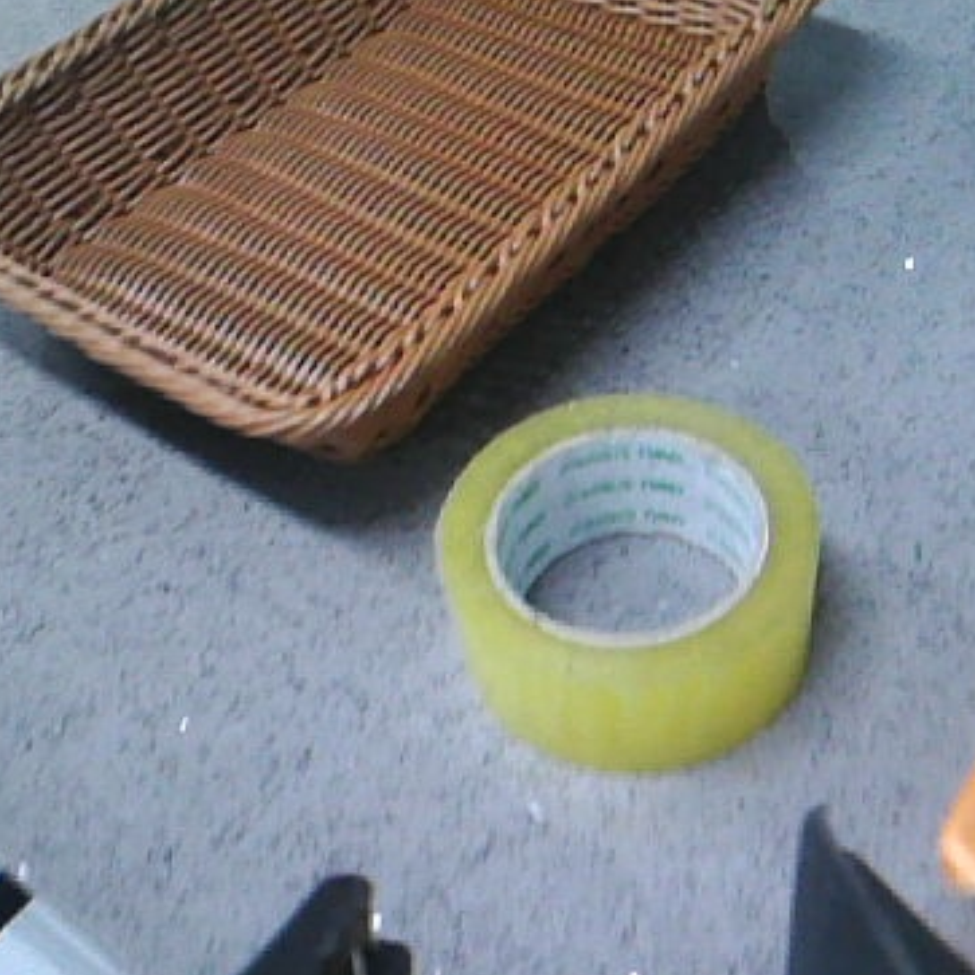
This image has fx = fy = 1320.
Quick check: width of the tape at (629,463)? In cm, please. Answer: 10.3 cm
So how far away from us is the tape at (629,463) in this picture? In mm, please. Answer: 410 mm
